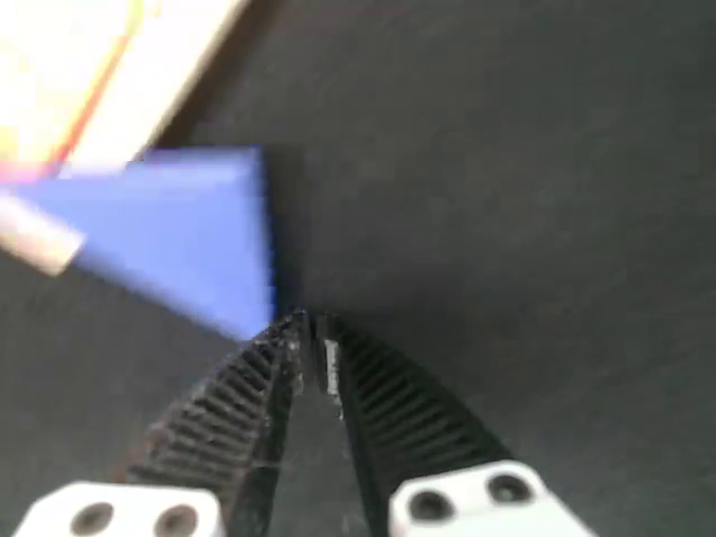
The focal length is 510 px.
Which sits in front relative to the camera, the spot at pixel x=636, y=159 or the spot at pixel x=682, y=376?
Answer: spot at pixel x=636, y=159
Distance of the purple triangle at x=184, y=247 from the lens (m)? Just the number.
Answer: 0.105
Given 0.18 m, is the spot at pixel x=378, y=384 nearer the camera than that?
Answer: yep
distance from camera to the spot at pixel x=27, y=38 (m)? Just the number.
Answer: 0.089
Depth of the spot at pixel x=591, y=201 from the viewer (m)? Just the number.
Answer: 0.102
Range to the spot at pixel x=559, y=49 (m)? Just the number.
Answer: 0.090
What is the distance between the camera and the spot at pixel x=224, y=153 (m)? Just the number.
Answer: 0.101
how far between the purple triangle at x=184, y=247 and the spot at pixel x=224, y=153
Answer in m. Just the number.
Answer: 0.021
